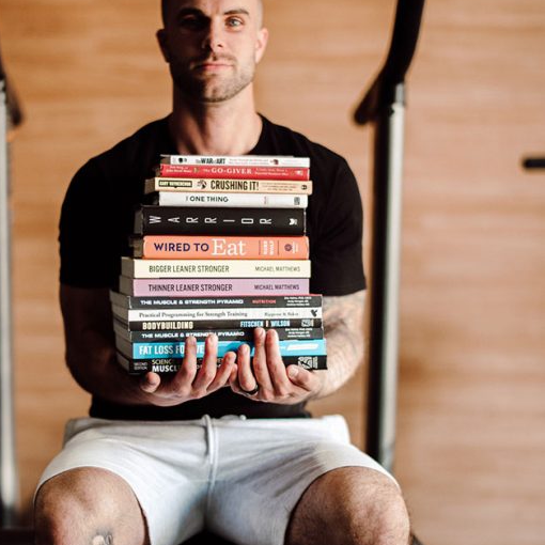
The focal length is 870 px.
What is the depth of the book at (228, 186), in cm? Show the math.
Edges: (145, 185), (312, 188)
Real span ≈ 28.1 cm
Span in the image = √((312 − 145)² + (188 − 185)²) = 167 px
Depth = focal length × real span ÷ span in the image = 870 × 28.1 ÷ 167 = 146.4 cm
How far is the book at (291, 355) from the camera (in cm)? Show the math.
Edges: (117, 358), (326, 353)
Real span ≈ 34.1 cm
Span in the image = √((326 − 117)² + (358 − 353)²) = 209 px
Depth = focal length × real span ÷ span in the image = 870 × 34.1 ÷ 209 = 141.9 cm
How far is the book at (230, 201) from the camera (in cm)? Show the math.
Edges: (153, 199), (308, 201)
Real span ≈ 26.0 cm
Span in the image = √((308 − 153)² + (201 − 199)²) = 155 px
Depth = focal length × real span ÷ span in the image = 870 × 26.0 ÷ 155 = 145.9 cm
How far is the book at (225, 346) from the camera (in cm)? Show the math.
Edges: (117, 347), (325, 347)
Real span ≈ 34.1 cm
Span in the image = 325 − 117 = 208 px
Depth = focal length × real span ÷ span in the image = 870 × 34.1 ÷ 208 = 142.6 cm
